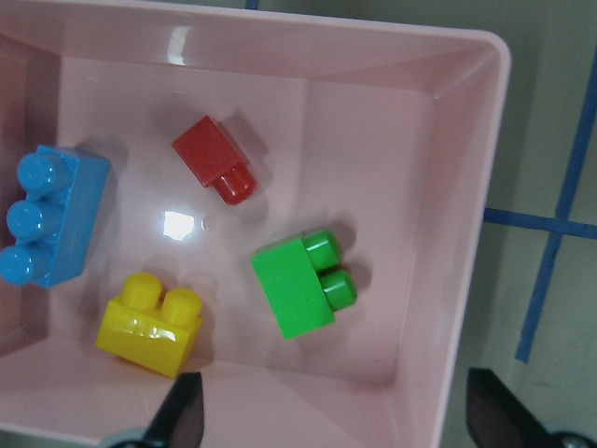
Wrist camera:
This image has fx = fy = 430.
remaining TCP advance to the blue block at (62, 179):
14.6 centimetres
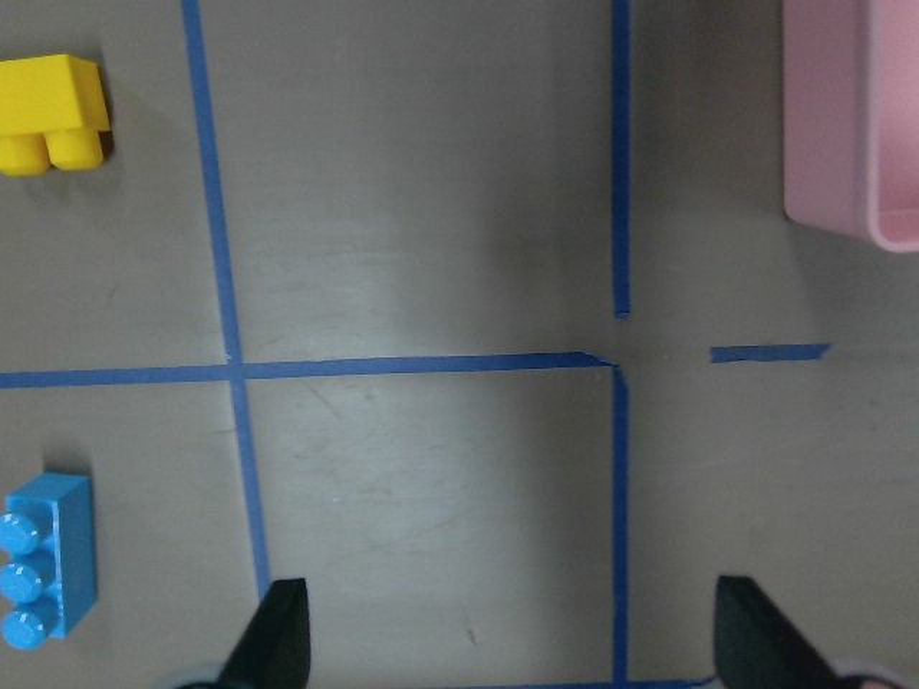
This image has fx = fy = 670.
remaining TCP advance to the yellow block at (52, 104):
20.8 centimetres
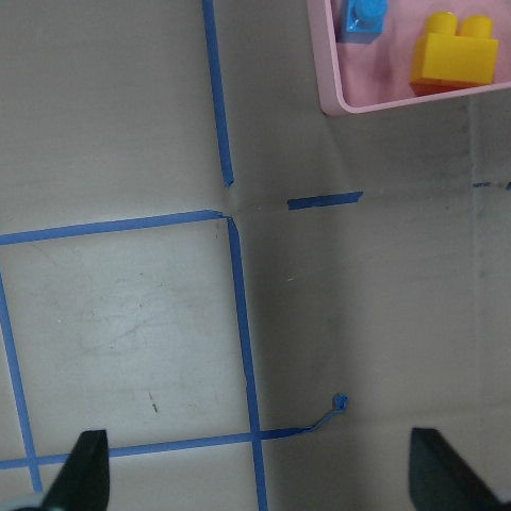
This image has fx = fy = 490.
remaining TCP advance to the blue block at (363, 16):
27.2 centimetres
